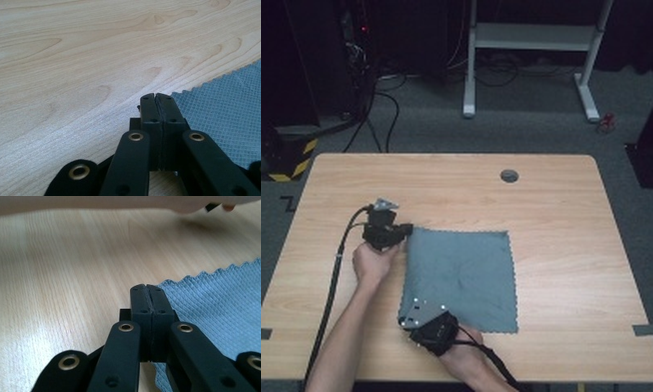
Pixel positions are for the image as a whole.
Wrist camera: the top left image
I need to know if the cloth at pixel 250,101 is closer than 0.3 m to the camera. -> yes
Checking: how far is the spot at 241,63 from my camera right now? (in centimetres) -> It's 18.1 cm away.
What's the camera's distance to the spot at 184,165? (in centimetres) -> It's about 7.1 cm away.
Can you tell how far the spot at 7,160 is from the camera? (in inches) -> It's 4.3 in away.
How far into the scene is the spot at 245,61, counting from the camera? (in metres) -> I'd say 0.183 m.
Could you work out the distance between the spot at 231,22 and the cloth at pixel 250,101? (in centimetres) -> roughly 11.6 cm
